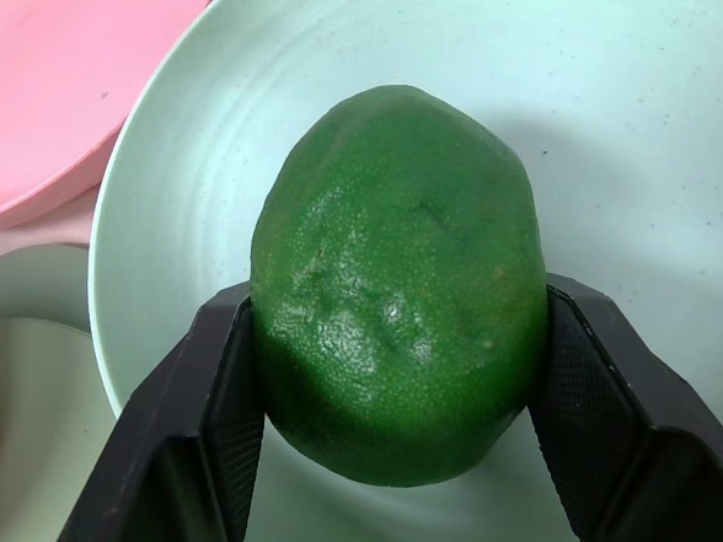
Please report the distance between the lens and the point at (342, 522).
10.6 cm

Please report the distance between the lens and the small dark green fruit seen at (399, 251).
7.1 cm

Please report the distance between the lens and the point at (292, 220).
7.7 cm

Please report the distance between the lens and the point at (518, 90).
13.7 cm

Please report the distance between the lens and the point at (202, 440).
5.9 cm

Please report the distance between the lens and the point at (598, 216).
11.9 cm

